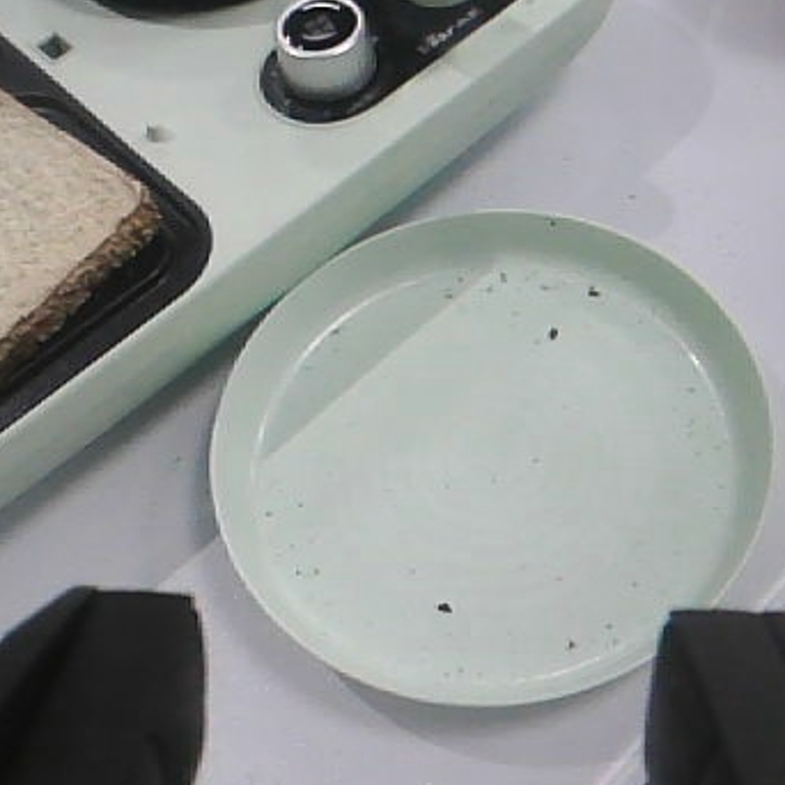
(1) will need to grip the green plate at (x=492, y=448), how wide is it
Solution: roughly 18.2 cm
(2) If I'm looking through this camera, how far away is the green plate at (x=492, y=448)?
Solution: roughly 38.4 cm
